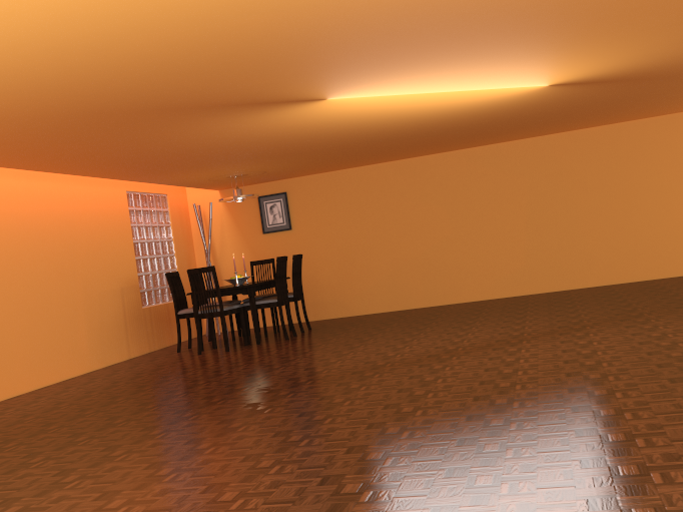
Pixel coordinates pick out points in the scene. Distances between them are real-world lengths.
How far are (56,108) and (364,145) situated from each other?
413 centimetres

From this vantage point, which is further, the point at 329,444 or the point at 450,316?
the point at 450,316

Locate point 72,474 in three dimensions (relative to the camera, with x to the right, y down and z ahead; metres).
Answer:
(-1.11, 0.90, 3.63)

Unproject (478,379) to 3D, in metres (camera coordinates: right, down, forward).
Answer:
(0.71, 0.64, 4.69)

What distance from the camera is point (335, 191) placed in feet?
34.2

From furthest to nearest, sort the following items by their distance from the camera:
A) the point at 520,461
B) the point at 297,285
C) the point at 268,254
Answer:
the point at 268,254 → the point at 297,285 → the point at 520,461

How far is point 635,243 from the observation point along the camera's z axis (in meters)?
9.75

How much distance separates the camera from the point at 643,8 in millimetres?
4381

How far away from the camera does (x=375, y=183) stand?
10326 millimetres

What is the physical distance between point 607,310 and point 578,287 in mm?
2673

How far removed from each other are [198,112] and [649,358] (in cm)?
288

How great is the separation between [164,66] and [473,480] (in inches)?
92.1

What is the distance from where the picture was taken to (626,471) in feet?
8.77

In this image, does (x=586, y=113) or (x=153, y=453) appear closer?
(x=153, y=453)

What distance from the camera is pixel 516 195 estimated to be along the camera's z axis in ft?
32.8

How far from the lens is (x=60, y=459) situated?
399cm

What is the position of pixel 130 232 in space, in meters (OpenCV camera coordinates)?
(-2.21, -0.24, 9.17)

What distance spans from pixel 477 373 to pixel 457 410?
99cm

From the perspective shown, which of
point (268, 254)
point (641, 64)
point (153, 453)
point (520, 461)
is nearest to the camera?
point (520, 461)

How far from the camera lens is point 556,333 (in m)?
6.21

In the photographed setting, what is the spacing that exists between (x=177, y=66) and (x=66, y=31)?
866 mm

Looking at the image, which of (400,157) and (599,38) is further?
(400,157)

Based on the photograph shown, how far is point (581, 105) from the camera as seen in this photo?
25.5 feet
